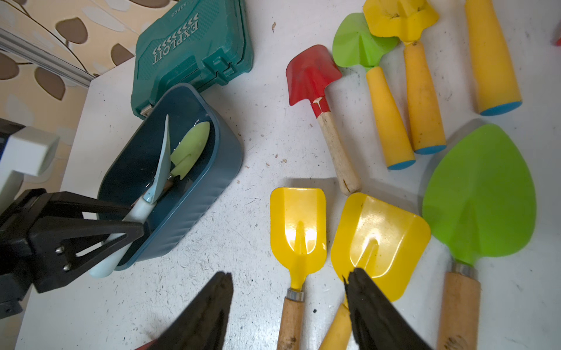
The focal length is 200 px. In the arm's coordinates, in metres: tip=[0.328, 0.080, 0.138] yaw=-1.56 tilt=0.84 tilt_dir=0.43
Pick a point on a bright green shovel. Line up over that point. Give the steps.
Bright green shovel: at (480, 196)
Where the gripper would land: (333, 257)
Offset right in the image ~ 0.125 m
Offset up in the image ~ 0.051 m
Image right, in the arm's axes = (cos(yaw), sin(yaw)) = (cos(-1.56), sin(-1.56)) = (0.011, -1.000)
Image up, in the arm's axes = (-sin(yaw), cos(yaw)) = (1.000, 0.011)
Move = offset right * image right + offset up * image up = 0.125 * (0.011, -1.000) + 0.051 * (1.000, 0.011) = (0.052, -0.124) m
New position = tip + move = (0.328, 0.080) + (0.052, -0.124) = (0.380, -0.044) m
Distance to move = sqrt(0.052**2 + (-0.124)**2) = 0.134 m
Lined up already (within 0.02 m)? 0.134 >= 0.02, so no
